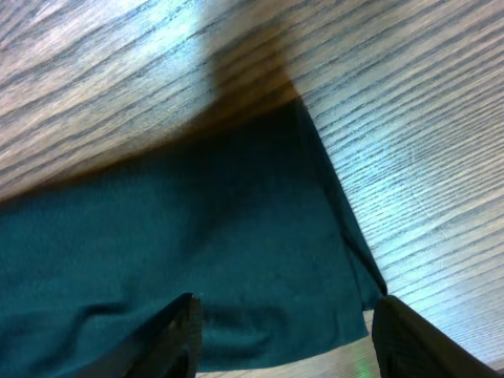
Relative to my fingers, the black fabric at pixel (216,219) is on my left.
The black fabric at pixel (216,219) is at a depth of 16 cm.
